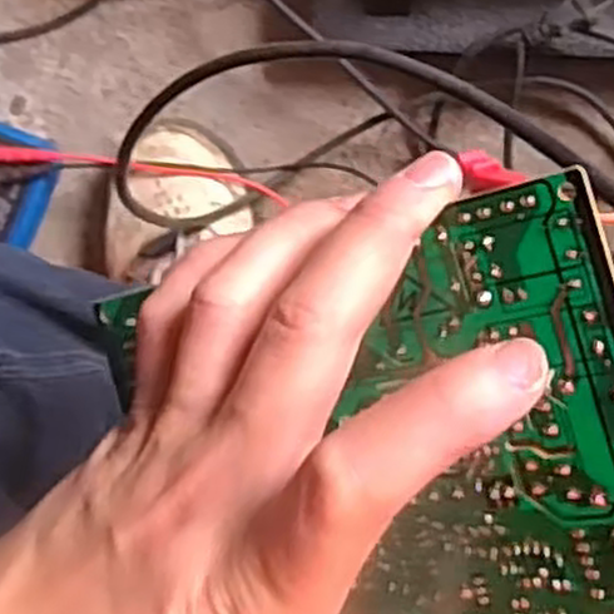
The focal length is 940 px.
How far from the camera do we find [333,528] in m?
0.195

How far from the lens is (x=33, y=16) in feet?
2.367

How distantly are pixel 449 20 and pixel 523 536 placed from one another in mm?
471

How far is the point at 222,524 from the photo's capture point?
22.1 cm

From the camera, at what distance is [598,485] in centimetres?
22.3

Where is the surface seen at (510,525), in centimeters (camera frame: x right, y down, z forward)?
(5.2, 5.4, 24.1)

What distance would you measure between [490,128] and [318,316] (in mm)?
508

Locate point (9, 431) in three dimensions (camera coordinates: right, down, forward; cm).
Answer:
(-10.2, 4.2, 36.5)

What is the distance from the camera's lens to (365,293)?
0.730ft

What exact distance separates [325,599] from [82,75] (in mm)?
594

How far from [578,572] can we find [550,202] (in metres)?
0.090

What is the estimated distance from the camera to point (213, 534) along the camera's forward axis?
0.221 meters

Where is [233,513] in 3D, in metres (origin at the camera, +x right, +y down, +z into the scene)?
(-0.015, 0.044, 0.221)

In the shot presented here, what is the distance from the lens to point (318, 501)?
0.194m

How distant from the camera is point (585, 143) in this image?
2.193ft

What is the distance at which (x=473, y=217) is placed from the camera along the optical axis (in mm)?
224
